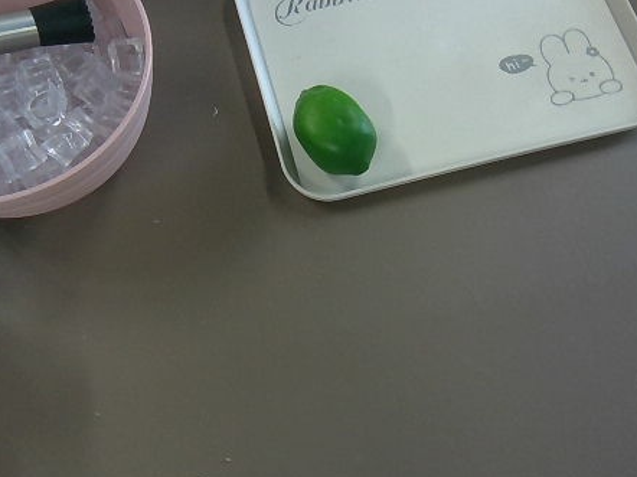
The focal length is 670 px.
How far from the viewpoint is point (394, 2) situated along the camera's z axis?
0.55 metres

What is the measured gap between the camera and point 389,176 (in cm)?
49.4

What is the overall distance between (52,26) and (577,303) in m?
0.40

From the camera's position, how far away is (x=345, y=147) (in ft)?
1.50

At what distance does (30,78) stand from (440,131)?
28.9 cm

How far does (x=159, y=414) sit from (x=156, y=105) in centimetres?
22.9

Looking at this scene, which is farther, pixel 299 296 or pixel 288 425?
pixel 299 296

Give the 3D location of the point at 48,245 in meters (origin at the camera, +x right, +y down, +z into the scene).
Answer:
(-0.189, 0.005, 0.468)

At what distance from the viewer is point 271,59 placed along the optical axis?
52.5cm

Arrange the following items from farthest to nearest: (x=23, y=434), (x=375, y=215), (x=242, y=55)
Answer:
(x=242, y=55) > (x=375, y=215) > (x=23, y=434)

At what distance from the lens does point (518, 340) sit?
458 millimetres

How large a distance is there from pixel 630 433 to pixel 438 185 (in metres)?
0.21

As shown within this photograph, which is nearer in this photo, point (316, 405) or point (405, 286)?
point (316, 405)

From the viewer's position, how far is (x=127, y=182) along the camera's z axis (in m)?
0.49

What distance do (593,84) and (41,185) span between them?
1.349 ft

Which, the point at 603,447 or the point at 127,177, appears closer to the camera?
the point at 603,447

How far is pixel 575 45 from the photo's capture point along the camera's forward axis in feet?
1.78

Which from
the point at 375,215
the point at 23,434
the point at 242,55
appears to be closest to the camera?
the point at 23,434

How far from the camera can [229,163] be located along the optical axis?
1.625 ft

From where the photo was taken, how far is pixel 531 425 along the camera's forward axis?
1.440ft

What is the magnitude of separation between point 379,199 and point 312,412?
16.0 centimetres

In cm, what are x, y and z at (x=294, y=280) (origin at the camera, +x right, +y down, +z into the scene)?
(-1.7, 2.9, 46.6)

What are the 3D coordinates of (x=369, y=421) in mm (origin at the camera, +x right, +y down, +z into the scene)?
(33, 120, 435)
